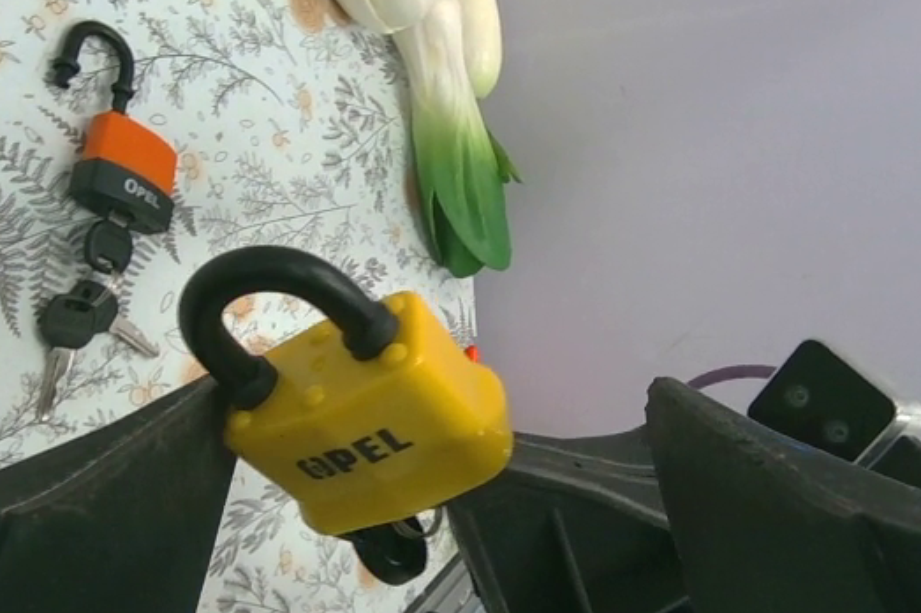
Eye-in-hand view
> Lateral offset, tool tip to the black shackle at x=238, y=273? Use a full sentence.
To line the gripper up with the black shackle at x=238, y=273, it needs to move 33 millimeters to the left.
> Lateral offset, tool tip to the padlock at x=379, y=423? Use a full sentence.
To line the gripper up with the padlock at x=379, y=423, it needs to move 11 millimeters to the left.
